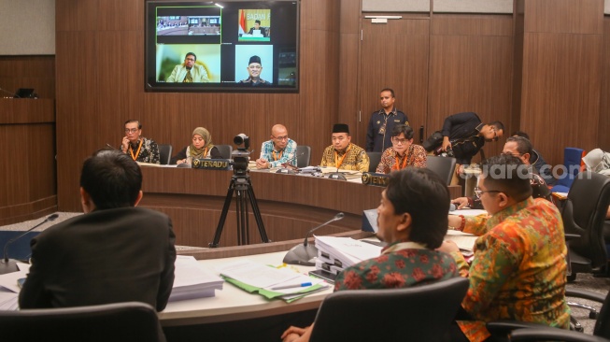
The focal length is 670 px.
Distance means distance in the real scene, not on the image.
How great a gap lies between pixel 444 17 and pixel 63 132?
15.8 ft

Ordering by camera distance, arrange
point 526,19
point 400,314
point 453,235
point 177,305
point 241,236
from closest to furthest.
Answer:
1. point 400,314
2. point 177,305
3. point 453,235
4. point 241,236
5. point 526,19

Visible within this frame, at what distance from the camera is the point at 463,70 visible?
8.17 metres

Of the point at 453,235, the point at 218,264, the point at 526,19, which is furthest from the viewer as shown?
the point at 526,19

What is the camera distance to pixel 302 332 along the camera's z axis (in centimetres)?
200

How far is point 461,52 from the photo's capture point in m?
8.16

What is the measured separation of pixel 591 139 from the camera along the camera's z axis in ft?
25.7

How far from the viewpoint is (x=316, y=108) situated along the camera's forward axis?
7996 mm

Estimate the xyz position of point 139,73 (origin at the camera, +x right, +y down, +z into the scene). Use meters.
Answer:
(-1.98, -1.17, 8.05)

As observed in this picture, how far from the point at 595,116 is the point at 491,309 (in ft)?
20.8

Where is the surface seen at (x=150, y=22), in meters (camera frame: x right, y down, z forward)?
(-1.83, -1.76, 7.99)

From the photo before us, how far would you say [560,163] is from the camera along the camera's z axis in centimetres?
775

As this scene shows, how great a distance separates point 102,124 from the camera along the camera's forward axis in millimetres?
8125

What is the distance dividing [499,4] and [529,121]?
1.49 metres

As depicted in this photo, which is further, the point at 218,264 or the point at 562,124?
the point at 562,124

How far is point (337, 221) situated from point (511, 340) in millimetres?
3424

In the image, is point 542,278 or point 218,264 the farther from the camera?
point 218,264

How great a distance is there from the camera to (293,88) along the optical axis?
7.95 m

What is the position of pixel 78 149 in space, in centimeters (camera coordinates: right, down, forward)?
(-273, -27, 813)

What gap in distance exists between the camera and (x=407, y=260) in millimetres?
1727

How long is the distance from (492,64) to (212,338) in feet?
21.1

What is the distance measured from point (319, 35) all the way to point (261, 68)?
80 centimetres

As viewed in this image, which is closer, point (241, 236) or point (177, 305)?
point (177, 305)
